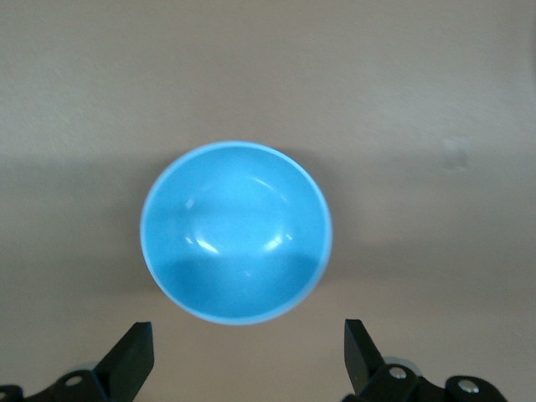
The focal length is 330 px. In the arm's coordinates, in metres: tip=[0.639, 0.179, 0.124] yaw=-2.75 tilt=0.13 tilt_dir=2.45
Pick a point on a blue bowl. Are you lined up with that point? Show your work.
Blue bowl: at (235, 230)
Where the gripper would land: (250, 251)
Error right in the picture ≈ -0.012 m
Error up in the picture ≈ 0.018 m
Picture right, in the arm's axes = (cos(yaw), sin(yaw)) = (cos(-2.75), sin(-2.75)) = (-0.924, -0.382)
Picture up, in the arm's axes = (-sin(yaw), cos(yaw)) = (0.382, -0.924)
Move = error right × picture right + error up × picture up = -0.012 × (-0.924, -0.382) + 0.018 × (0.382, -0.924) = (0.018, -0.012) m
Goal = tip + move = (0.639, 0.179) + (0.018, -0.012) = (0.657, 0.167) m
Distance to move = √(0.018² + (-0.012)²) = 0.022 m
Lined up (within 0.02 m)? 0.022 ≥ 0.02, so no
